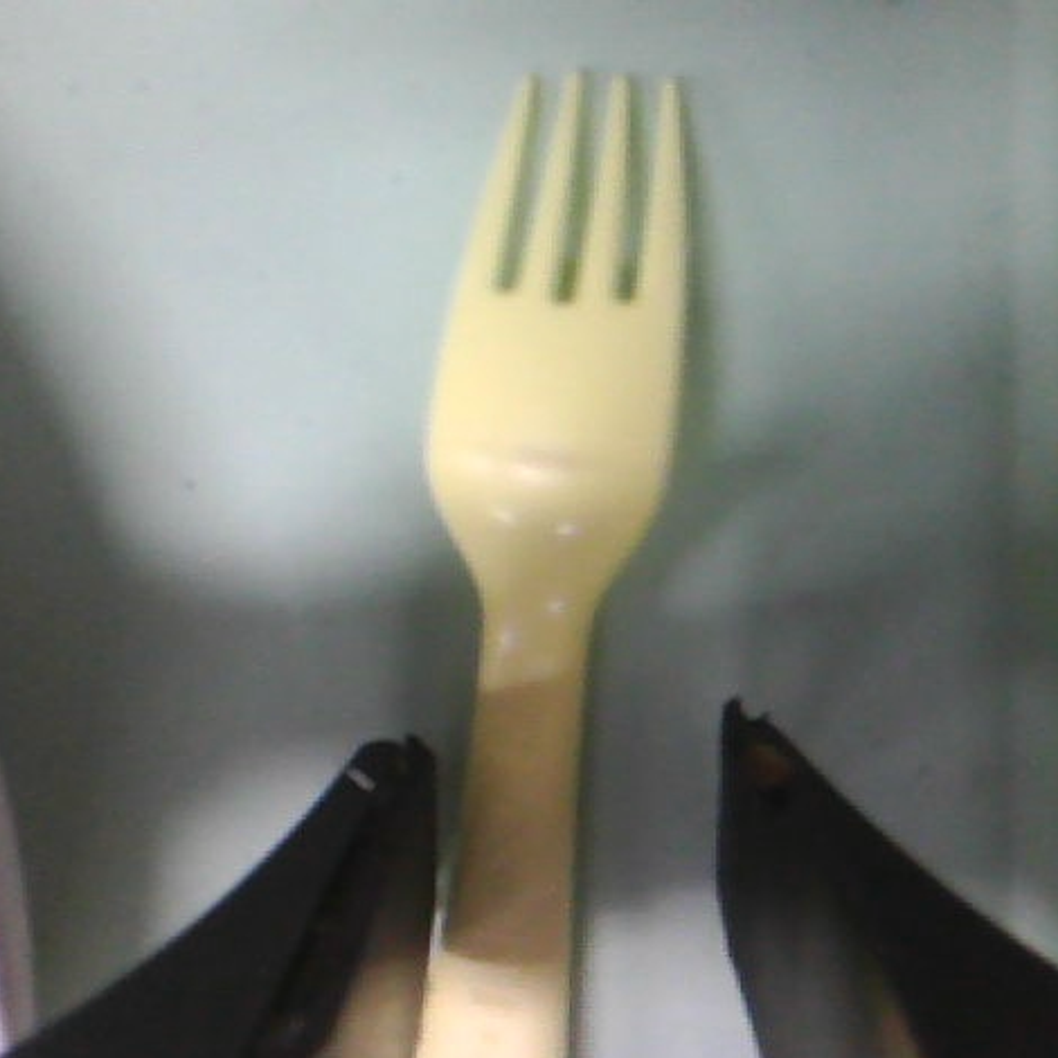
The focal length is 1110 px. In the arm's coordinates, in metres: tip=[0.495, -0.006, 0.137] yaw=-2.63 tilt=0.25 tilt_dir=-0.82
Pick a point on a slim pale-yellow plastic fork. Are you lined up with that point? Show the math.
Slim pale-yellow plastic fork: at (554, 566)
Where the gripper would land: (582, 796)
Error right in the picture ≈ -0.003 m
Error up in the picture ≈ 0.026 m
Picture right, in the arm's axes = (cos(yaw), sin(yaw)) = (cos(-2.63), sin(-2.63)) = (-0.872, -0.490)
Picture up, in the arm's axes = (-sin(yaw), cos(yaw)) = (0.490, -0.872)
Move = error right × picture right + error up × picture up = -0.003 × (-0.872, -0.490) + 0.026 × (0.490, -0.872) = (0.015, -0.021) m
New position = tip + move = (0.495, -0.006) + (0.015, -0.021) = (0.510, -0.027) m
Length of the move = √(0.015² + (-0.021)²) = 0.026 m
Lined up (within 0.02 m)? 0.026 ≥ 0.02, so no
